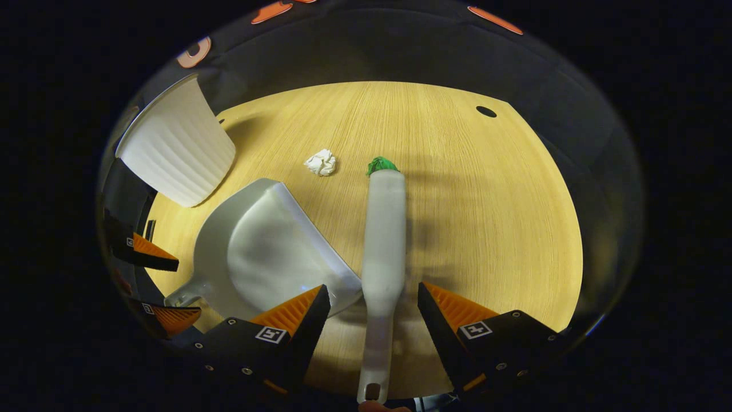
Seen from the camera, point (263, 325) lies at a depth of 73 millimeters.
Seen from the camera, point (508, 170) lies at a depth of 234 millimeters.
By my estimate, point (450, 222) is 201 millimeters from the camera.
The distance from point (450, 222) to point (508, 170) is 169 millimeters.
By my estimate, point (332, 317) is 160 millimeters from the camera.
The straight-line distance between point (486, 223) and point (492, 274) is 73 millimeters.
Checking point (492, 274) against point (387, 99), the one with less depth is point (492, 274).
